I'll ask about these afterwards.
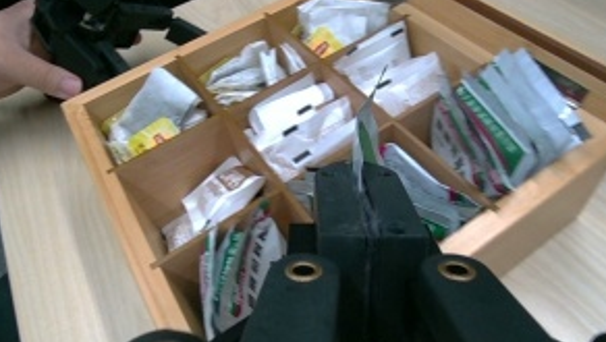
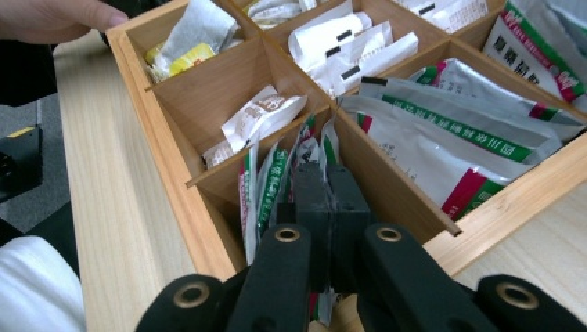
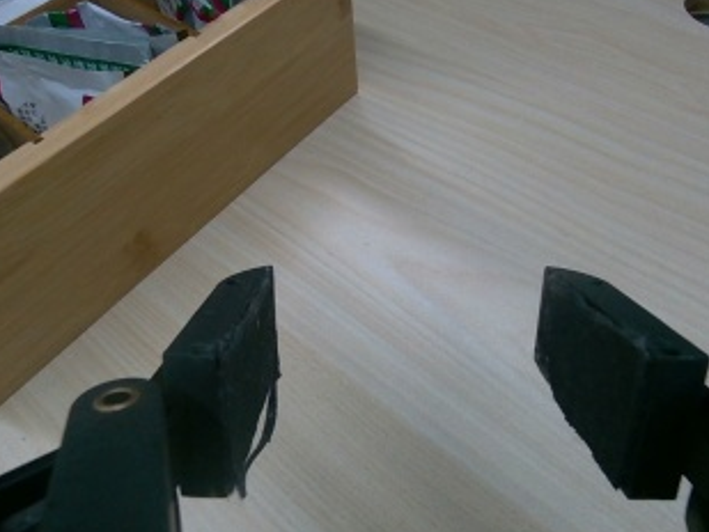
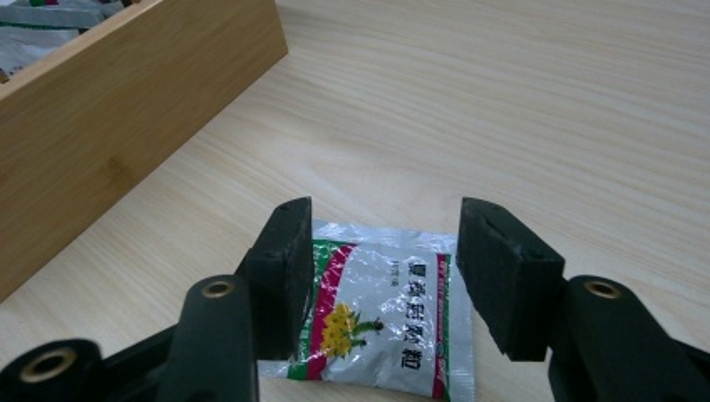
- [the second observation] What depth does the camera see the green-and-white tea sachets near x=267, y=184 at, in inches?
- Approx. 4 inches.
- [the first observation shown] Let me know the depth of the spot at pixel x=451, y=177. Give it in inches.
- Approx. 8 inches.
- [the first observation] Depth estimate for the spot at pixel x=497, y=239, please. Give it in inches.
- Approx. 8 inches.
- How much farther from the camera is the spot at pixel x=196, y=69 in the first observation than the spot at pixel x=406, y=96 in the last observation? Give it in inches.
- 3 inches.
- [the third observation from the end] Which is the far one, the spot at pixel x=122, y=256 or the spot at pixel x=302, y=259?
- The spot at pixel x=122, y=256.
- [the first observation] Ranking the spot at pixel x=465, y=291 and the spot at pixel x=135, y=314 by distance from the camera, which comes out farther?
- The spot at pixel x=135, y=314.
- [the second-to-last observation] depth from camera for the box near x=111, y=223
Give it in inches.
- Approx. 8 inches.
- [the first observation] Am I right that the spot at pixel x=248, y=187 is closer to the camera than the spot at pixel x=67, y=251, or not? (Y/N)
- Y.
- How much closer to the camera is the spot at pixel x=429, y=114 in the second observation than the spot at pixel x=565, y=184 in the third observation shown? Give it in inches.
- 4 inches.
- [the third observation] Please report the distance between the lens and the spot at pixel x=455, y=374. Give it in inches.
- Approx. 7 inches.
